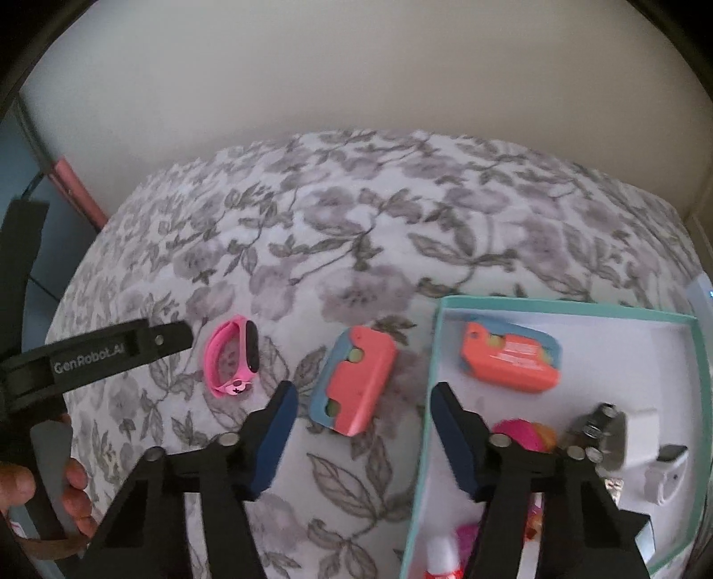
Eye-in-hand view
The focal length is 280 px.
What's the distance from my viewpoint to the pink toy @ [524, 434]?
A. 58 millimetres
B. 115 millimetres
B. 115 millimetres

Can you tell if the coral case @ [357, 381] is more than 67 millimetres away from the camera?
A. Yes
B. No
A. Yes

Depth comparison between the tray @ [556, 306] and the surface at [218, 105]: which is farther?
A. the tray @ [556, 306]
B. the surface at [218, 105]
B. the surface at [218, 105]

